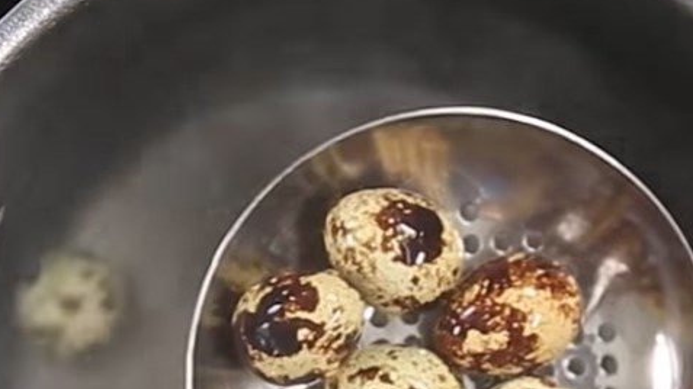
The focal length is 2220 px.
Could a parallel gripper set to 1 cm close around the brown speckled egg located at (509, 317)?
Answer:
no
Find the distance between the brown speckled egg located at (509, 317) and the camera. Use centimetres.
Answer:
About 49.9 cm from the camera.
